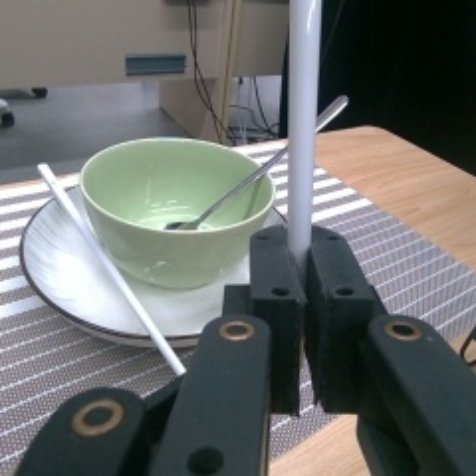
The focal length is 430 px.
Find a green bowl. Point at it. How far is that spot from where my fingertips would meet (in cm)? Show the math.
Where the fingertips would meet: pixel (287, 266), depth ~ 11.4 cm
Green bowl: pixel (155, 181), depth ~ 31.6 cm
Ahead = object depth - fingertip depth = 31.6 - 11.4 = 20.2 cm
Right of the fingertips ~ -7.9 cm
Down from the fingertips ~ -4.9 cm
Total distance = sqrt(ahead**2 + right**2 + down**2) = sqrt(20.2**2 + (-7.9)**2 + (-4.9)**2) = 22.2 cm
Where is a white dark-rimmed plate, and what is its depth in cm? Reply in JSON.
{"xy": [64, 272], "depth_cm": 27.8}
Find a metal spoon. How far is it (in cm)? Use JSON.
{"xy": [223, 201], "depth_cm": 29.5}
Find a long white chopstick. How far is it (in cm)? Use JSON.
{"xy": [157, 338], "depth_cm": 21.2}
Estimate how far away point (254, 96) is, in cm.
187.3
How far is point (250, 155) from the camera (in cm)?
47.5
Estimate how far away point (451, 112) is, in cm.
112.0
